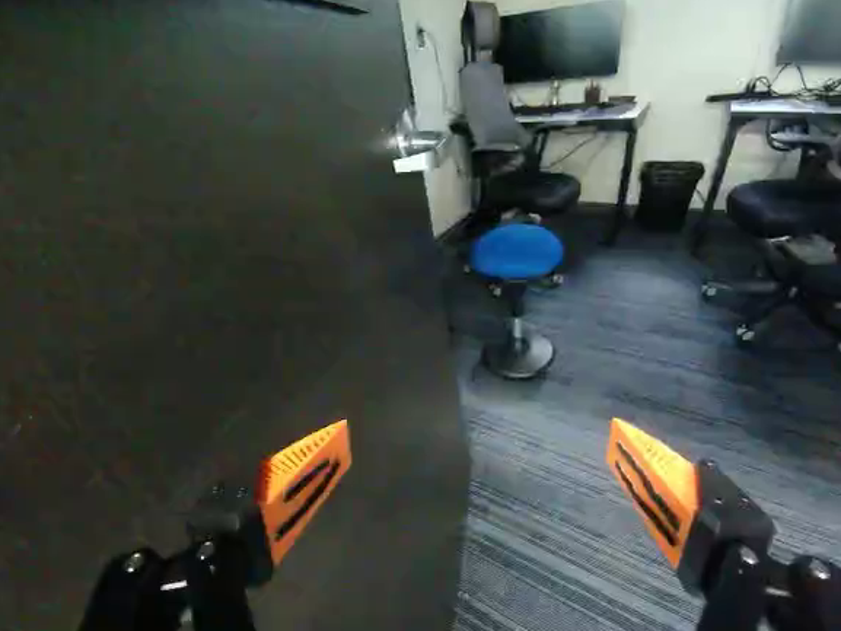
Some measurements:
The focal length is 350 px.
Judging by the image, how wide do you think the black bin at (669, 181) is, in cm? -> Just about 30.4 cm.
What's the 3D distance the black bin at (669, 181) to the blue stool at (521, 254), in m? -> Roughly 1.647 m in a straight line.
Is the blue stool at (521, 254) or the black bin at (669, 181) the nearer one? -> The blue stool is the nearer one.
